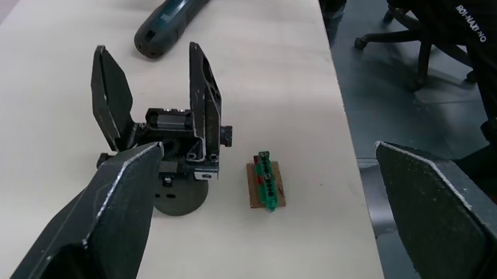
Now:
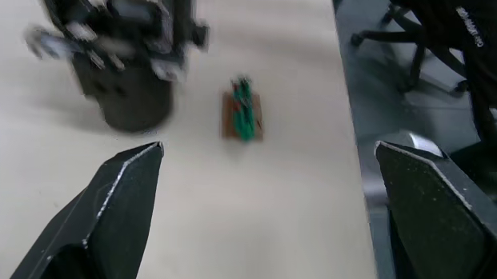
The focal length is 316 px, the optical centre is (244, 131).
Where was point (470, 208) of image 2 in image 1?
on the gripper
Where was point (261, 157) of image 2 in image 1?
[285, 223]
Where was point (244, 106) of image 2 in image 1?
[266, 179]
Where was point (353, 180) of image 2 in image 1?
[366, 234]
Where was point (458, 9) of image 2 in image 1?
[458, 7]
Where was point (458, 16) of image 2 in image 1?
[458, 13]
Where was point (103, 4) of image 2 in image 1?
[145, 121]
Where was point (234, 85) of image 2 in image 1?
[255, 159]
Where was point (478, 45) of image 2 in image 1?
[481, 40]
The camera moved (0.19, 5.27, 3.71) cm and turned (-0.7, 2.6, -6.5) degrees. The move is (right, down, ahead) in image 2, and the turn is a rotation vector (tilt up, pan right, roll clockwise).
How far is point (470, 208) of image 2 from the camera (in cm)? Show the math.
In image 1: it moves with the camera, so can't triangulate
Depth ~ 6.2 cm
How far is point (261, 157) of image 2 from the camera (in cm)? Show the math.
In image 1: (285, 223)
Lens distortion: small
Without the rotation = (285, 223) rotated by (0.7, -2.6, 6.5) degrees = (260, 222)
Disparity in y = 222 - 157 = 65 px
Pixels from centre = 222 - 131 = 91 px
Depth = (focal length * move down - pixels from centre * move ahead) / disparity = (316 * 5.27 - 91 * 3.71) / 65 = (1665.32 - 337.61) / 65 = 1327.71 / 65 = 20.4 cm
